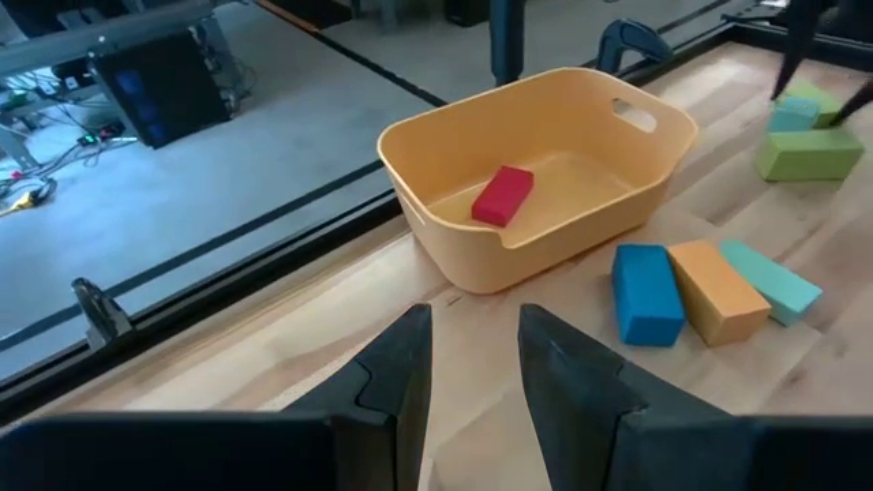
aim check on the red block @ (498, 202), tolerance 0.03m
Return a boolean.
false

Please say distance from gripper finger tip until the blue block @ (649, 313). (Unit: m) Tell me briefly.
Around 0.185m to the blue block @ (649, 313).

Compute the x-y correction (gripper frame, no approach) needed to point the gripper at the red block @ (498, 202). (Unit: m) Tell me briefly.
Shift 0.037m to the right and 0.032m down.

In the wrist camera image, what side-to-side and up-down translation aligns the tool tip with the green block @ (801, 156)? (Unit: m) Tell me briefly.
0.278m to the right and 0.006m up, then it's aligned.

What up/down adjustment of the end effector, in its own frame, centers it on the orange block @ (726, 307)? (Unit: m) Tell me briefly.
Go 0.062m down.

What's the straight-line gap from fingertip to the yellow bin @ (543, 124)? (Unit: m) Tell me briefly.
0.326m, roughly.

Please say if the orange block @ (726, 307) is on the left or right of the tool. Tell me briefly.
right

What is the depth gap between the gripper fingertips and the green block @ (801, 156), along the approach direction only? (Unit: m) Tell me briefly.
Estimated 0.259m.

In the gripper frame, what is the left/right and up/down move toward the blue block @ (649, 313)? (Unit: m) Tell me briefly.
You'd move 0.111m to the right and 0.066m down.

